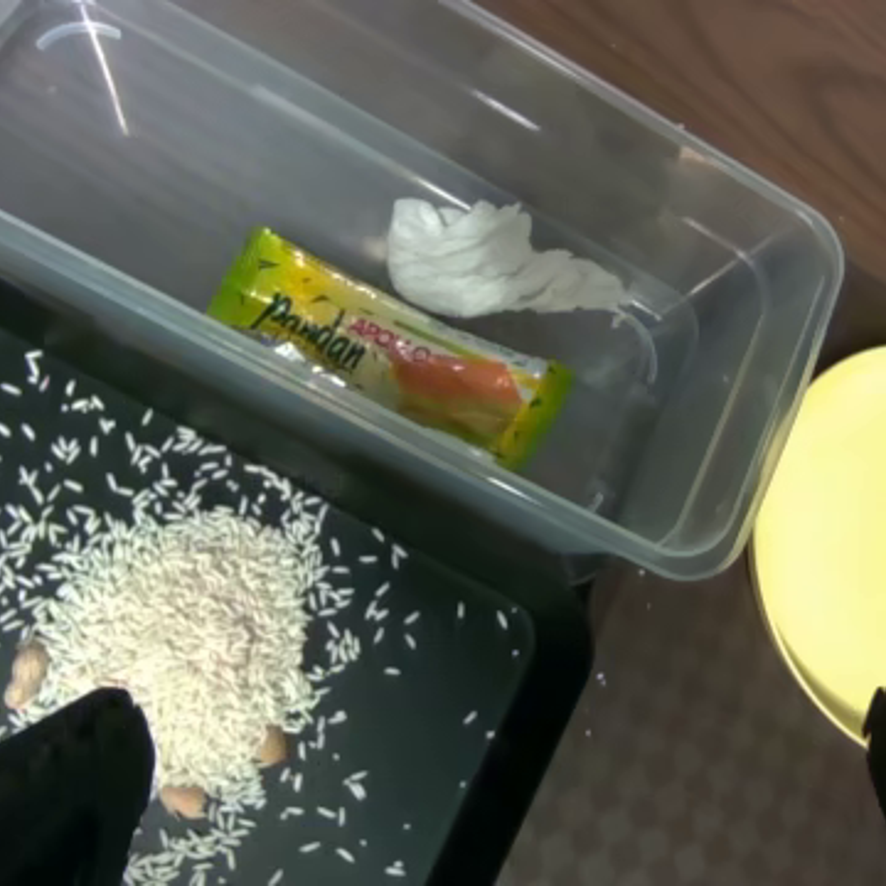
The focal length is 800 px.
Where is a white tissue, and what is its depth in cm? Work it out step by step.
Position in the image: (466, 269)
Endpoints: (386, 256), (595, 264)
Size in pixels = √((595 − 386)² + (264 − 256)²) = 209 px
Actual size ≈ 8.4 cm
Distance from the camera = focal length × actual size ÷ size in pixels = 800 × 8.4 ÷ 209 = 32.2 cm
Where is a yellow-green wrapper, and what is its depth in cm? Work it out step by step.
Position in the image: (483, 392)
Endpoints: (235, 267), (550, 424)
Size in pixels = √((550 − 235)² + (424 − 267)²) = 352 px
Actual size ≈ 13.3 cm
Distance from the camera = focal length × actual size ÷ size in pixels = 800 × 13.3 ÷ 352 = 30.2 cm
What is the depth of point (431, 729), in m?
0.30
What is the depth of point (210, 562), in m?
0.29
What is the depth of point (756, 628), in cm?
34.0
